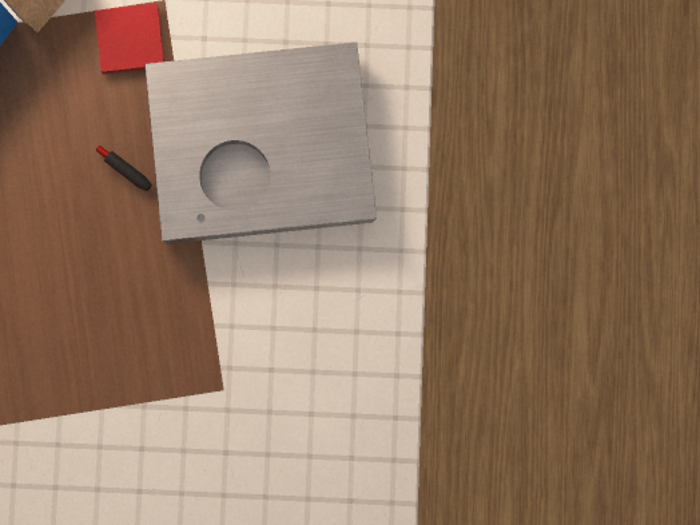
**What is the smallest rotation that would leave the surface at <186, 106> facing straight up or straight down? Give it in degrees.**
0

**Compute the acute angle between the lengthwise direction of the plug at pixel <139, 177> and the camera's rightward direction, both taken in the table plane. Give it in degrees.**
37

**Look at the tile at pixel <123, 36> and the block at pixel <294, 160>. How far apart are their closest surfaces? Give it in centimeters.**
0.5

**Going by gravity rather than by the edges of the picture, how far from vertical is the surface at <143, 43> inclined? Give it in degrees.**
90

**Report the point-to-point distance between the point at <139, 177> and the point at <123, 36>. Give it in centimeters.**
11.1

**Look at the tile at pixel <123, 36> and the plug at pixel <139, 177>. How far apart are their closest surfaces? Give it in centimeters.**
5.7

